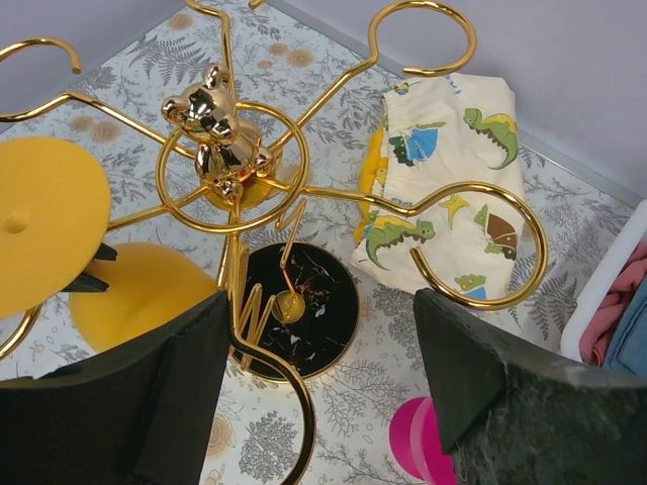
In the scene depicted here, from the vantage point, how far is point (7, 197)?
0.489 feet

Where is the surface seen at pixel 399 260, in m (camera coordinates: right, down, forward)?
(0.075, 0.013, 0.407)

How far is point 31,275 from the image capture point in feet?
0.452

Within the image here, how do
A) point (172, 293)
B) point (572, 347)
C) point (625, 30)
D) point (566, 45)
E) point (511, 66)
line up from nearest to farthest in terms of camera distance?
point (172, 293)
point (572, 347)
point (625, 30)
point (566, 45)
point (511, 66)

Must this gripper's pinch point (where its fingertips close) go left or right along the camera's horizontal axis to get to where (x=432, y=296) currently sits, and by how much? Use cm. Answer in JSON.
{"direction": "right", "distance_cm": 3.6}

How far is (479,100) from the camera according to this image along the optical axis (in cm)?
50.0

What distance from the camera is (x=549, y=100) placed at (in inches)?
19.90

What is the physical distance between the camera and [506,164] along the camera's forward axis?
462mm

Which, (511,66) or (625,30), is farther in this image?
(511,66)

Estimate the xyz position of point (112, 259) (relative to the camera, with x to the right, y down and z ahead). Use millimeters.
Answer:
(-102, 6, 187)

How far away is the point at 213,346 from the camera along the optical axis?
121mm

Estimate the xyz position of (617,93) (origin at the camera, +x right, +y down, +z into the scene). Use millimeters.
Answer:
(332, -176, 447)

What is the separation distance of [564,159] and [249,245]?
17.15 inches

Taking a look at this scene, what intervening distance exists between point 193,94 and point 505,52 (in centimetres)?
49.0

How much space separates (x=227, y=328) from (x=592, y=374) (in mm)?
109

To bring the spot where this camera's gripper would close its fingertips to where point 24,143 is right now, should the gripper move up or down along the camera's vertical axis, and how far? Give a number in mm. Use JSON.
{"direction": "up", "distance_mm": 60}

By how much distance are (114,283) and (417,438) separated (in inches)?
8.01

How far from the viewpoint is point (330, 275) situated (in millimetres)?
438

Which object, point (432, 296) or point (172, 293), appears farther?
point (172, 293)

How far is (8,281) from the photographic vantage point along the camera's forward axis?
0.451ft

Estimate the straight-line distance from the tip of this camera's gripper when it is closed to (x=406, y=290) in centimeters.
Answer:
26.6

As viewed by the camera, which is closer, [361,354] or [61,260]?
[61,260]

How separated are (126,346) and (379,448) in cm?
35.4

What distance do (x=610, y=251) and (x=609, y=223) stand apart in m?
0.159

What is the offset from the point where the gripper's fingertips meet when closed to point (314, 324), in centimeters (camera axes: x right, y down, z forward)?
(-1.2, 6.3, 26.6)

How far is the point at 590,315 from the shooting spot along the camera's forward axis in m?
0.335

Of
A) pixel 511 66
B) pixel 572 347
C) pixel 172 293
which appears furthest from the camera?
pixel 511 66
